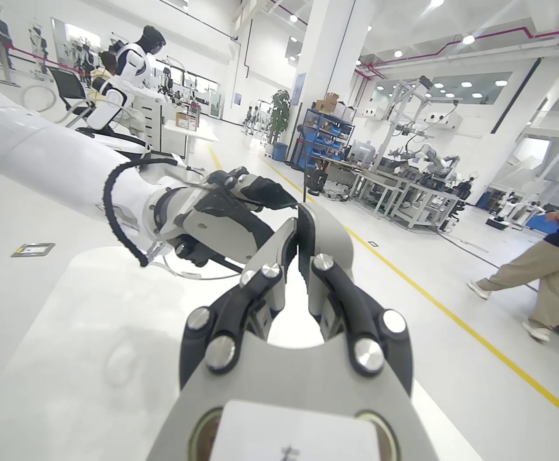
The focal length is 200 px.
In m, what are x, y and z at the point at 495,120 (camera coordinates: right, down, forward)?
(5.220, -2.508, 5.113)

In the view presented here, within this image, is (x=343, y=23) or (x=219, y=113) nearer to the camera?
(x=343, y=23)

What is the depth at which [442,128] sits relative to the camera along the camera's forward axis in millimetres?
5768

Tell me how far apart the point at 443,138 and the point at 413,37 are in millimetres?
2777

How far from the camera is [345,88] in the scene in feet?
15.802

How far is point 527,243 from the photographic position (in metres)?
4.724

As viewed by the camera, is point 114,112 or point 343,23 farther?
point 343,23

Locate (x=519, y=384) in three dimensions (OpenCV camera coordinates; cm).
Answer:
(152.4, 115.6, 131.0)

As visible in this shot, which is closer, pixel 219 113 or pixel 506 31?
pixel 506 31

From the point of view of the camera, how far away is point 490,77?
16.664 ft

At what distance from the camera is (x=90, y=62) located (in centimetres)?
392.1

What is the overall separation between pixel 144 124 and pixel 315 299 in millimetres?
3768

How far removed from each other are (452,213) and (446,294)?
2672mm

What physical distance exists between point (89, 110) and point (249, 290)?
332.7cm

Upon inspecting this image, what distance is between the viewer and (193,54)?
571.9 cm

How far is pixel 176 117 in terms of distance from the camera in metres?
2.489

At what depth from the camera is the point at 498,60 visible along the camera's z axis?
186.24 inches

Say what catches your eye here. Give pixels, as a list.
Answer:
- zip tie (304, 185)
